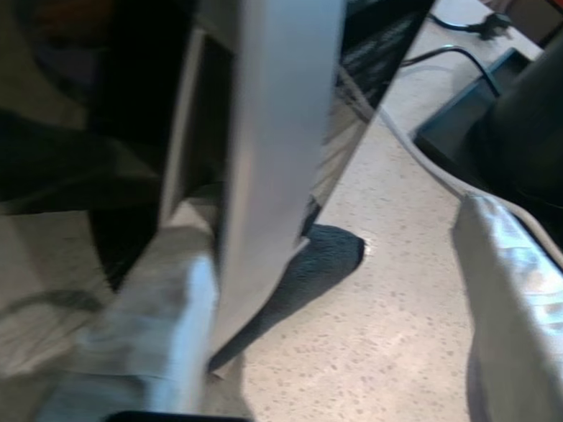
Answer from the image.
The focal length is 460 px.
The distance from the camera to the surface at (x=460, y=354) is 300 mm.
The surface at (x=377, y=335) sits 293 mm from the camera.
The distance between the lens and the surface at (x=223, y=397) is 261 mm.
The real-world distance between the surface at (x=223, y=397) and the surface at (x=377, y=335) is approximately 104 mm.
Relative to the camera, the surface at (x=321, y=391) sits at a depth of 267 mm.
